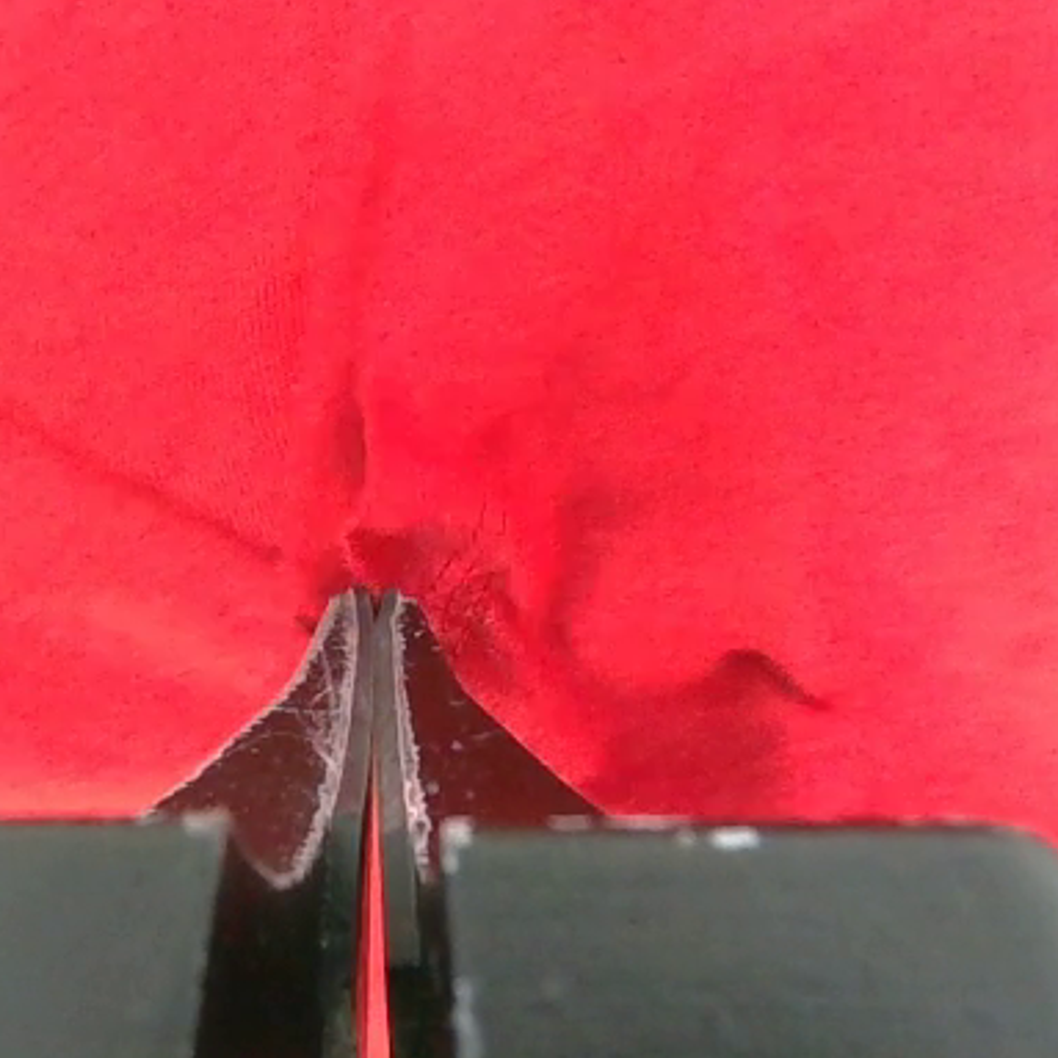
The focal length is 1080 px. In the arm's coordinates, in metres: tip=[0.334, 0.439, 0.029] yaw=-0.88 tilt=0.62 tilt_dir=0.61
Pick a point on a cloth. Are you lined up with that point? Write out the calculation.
Cloth: at (656, 238)
Where the gripper would land if lowered straight down: (374, 617)
Gap right in the picture: about 0.037 m
Gap up in the picture: about 0.051 m
Picture right, in the arm's axes = (cos(yaw), sin(yaw)) = (cos(-0.88), sin(-0.88)) = (0.637, -0.771)
Picture up, in the arm's axes = (-sin(yaw), cos(yaw)) = (0.771, 0.637)
Move = gap right * picture right + gap up * picture up = 0.037 * (0.637, -0.771) + 0.051 * (0.771, 0.637) = (0.063, 0.004) m
Target = tip + move = (0.334, 0.439) + (0.063, 0.004) = (0.397, 0.443) m
Distance to move = sqrt(0.063^2 + 0.004^2) = 0.063 m
Lined up (within 0.02 m)? 0.063 >= 0.02, so no
